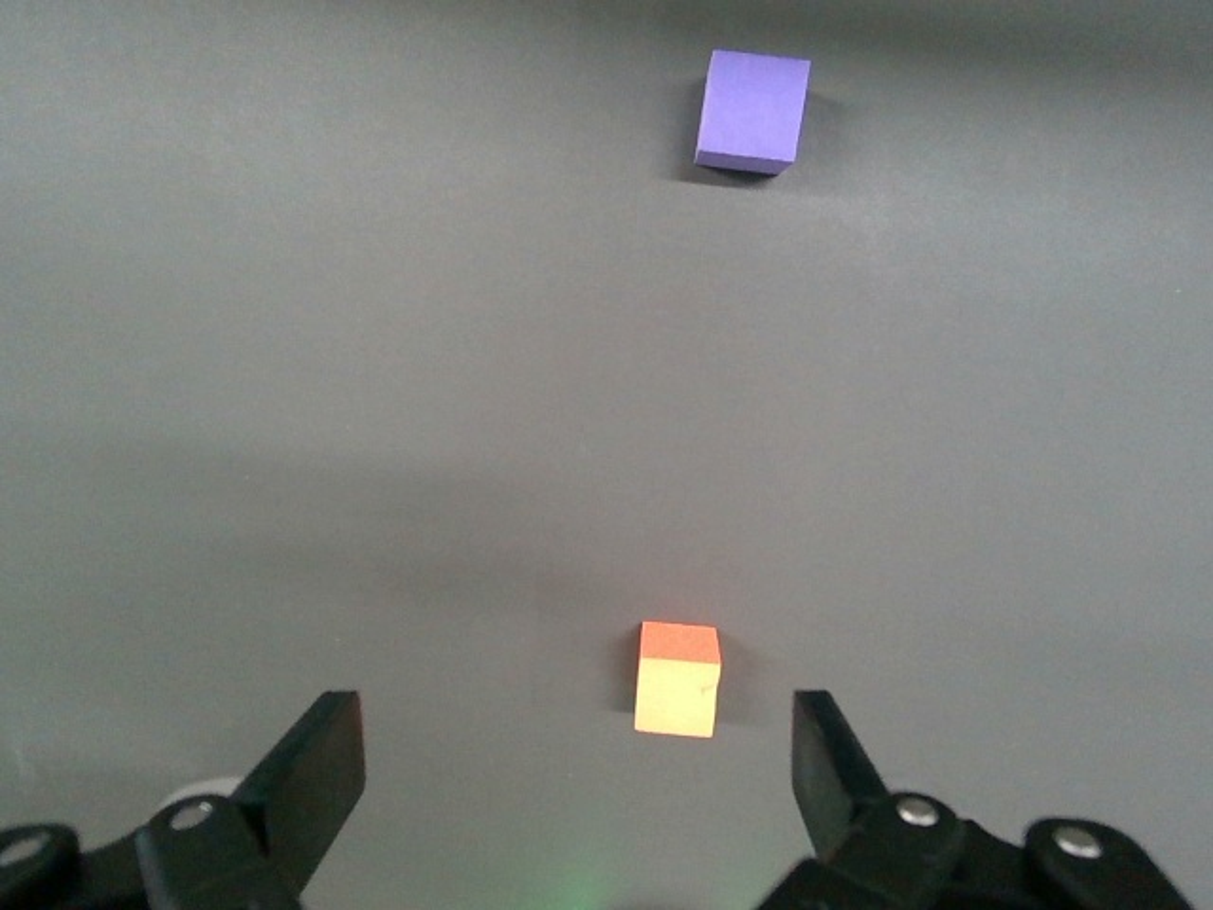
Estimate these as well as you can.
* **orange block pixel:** [677, 681]
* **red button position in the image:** no red button in view
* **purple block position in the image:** [753, 112]
